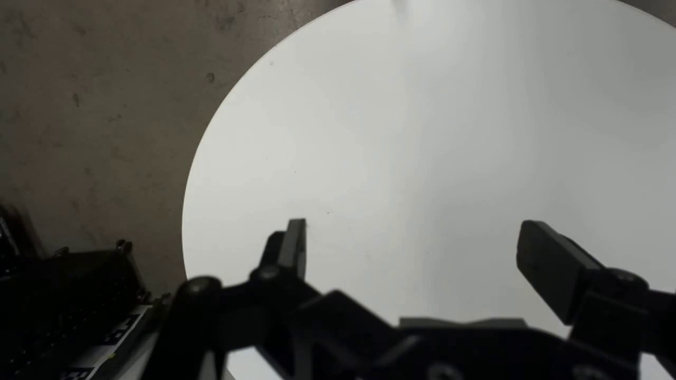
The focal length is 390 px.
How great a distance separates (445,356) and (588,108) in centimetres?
53.1

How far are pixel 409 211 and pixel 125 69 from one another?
1.40 m

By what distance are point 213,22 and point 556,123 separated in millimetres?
1222

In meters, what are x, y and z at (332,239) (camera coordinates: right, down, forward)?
(-0.011, 0.082, 0.659)

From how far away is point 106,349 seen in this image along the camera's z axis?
1.73m

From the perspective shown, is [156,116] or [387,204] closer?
[387,204]

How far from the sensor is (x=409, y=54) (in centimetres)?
52.8

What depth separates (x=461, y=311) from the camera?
636 mm

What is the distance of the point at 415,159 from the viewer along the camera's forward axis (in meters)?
0.58

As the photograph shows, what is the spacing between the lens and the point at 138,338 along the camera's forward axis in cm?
189.1

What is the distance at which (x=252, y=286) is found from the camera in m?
0.11

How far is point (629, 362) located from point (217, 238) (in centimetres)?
71.2

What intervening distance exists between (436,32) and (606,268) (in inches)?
17.93

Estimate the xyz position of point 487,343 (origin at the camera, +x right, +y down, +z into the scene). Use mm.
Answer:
(35, 36, 92)

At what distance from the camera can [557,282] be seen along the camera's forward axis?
0.441ft

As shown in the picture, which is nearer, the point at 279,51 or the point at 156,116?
the point at 279,51

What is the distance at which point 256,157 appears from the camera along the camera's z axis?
64.4 cm

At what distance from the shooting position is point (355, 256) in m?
0.66

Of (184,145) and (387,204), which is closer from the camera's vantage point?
(387,204)

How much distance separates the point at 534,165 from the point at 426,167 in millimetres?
146

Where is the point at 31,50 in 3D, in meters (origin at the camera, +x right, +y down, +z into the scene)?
(-1.256, -0.576, 1.585)
